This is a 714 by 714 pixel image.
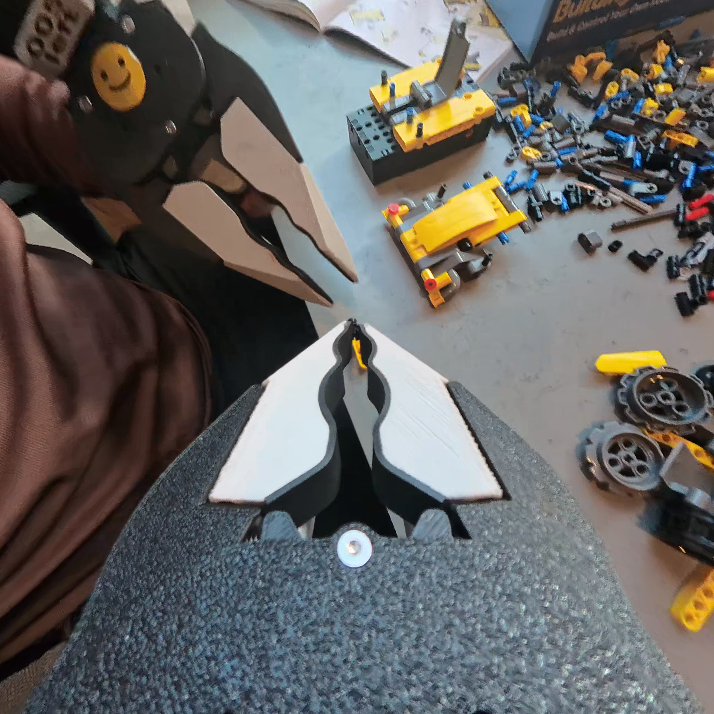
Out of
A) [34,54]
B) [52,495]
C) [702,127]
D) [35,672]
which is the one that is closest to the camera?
[34,54]

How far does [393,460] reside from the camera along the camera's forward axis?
0.236 feet

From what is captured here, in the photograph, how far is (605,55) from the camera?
257mm

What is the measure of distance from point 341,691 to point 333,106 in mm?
376

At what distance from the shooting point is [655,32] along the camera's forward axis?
266 mm

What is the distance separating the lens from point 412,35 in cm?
29.5

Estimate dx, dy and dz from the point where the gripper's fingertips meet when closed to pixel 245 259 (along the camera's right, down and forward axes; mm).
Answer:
(-60, -39, 10)

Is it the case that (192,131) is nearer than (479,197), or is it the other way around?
(192,131)

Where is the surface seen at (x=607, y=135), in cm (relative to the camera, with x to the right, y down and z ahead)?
(19.8, -17.5, 23.7)

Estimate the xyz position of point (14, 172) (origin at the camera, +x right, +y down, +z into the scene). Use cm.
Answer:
(-30.7, -16.5, 26.9)

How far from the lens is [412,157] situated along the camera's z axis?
240 millimetres

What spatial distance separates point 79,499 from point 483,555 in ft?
0.866

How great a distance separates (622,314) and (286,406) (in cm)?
22.9

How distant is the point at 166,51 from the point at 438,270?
0.179 meters

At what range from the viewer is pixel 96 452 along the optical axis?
0.207 m

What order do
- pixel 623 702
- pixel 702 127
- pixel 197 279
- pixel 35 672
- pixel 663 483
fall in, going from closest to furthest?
pixel 623 702, pixel 663 483, pixel 702 127, pixel 197 279, pixel 35 672

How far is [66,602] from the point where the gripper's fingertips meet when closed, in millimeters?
316

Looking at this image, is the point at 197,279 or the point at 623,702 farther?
the point at 197,279

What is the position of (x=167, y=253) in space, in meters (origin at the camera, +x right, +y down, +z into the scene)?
(-0.239, -0.131, 0.378)

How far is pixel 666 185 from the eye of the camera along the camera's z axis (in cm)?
21.3

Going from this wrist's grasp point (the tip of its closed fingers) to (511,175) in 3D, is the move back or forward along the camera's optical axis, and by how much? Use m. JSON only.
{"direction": "forward", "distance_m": 0.081}

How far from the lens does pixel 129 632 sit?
0.042 meters

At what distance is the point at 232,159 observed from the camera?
150 millimetres

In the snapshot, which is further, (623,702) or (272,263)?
(272,263)

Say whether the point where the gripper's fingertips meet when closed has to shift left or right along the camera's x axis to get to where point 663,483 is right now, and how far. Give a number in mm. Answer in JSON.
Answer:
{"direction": "right", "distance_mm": 161}

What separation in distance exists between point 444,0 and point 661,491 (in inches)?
18.20

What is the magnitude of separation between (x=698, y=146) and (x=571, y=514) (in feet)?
1.074
